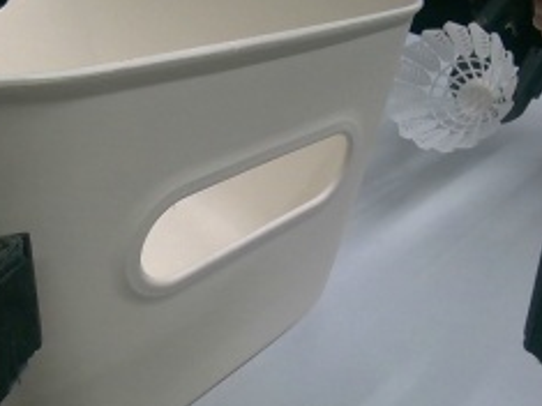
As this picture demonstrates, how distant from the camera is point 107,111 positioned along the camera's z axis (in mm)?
94

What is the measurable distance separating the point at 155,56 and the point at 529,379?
0.224 m

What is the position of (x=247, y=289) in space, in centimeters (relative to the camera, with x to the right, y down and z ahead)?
(-0.9, 3.1, 17.9)

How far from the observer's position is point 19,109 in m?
0.084

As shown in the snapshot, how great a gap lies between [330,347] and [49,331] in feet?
0.481

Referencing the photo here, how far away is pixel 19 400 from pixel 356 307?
0.170 meters

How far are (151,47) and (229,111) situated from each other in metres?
0.202

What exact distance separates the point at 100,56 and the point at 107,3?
1.50 inches

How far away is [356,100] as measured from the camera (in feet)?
0.544

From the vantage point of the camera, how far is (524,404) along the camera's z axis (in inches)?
8.71

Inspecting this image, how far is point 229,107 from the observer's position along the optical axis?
0.120m

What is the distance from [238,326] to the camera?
189 mm

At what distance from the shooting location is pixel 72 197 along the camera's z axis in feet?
0.328

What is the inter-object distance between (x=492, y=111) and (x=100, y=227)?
0.240 m

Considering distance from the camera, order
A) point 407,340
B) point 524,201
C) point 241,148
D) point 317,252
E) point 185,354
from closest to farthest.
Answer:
point 241,148
point 185,354
point 317,252
point 407,340
point 524,201

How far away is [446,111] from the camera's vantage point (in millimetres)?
282

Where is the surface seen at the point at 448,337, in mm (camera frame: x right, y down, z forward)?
(86, 66, 248)

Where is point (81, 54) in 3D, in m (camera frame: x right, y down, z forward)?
(-0.128, -0.101, 0.332)

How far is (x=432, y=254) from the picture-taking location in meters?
0.304

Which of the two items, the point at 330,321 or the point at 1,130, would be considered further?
the point at 330,321

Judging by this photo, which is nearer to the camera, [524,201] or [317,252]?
[317,252]

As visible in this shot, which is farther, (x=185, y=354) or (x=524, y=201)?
(x=524, y=201)

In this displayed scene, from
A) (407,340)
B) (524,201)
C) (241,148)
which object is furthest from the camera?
(524,201)
